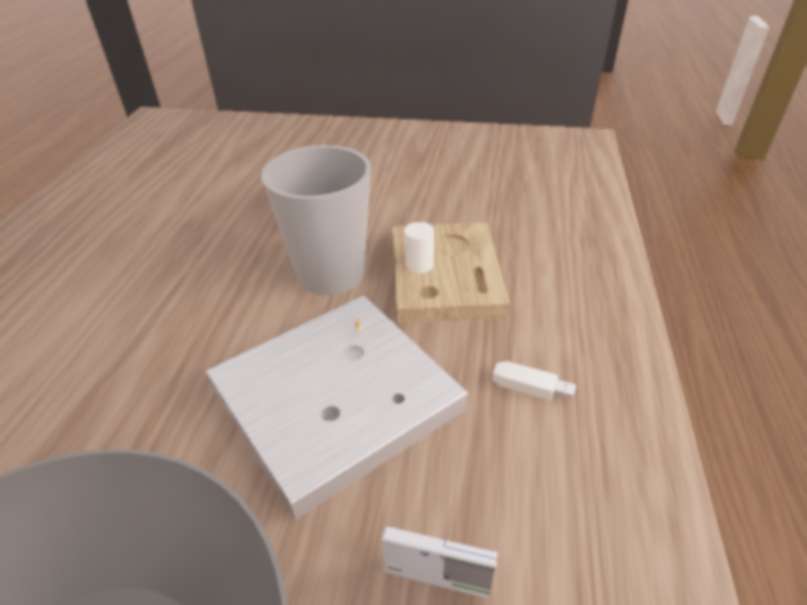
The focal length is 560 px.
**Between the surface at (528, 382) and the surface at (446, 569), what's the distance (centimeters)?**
13.5

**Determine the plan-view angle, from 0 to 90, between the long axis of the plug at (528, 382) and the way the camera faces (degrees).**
67

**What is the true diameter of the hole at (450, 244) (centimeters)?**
3.1

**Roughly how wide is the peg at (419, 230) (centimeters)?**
2.1

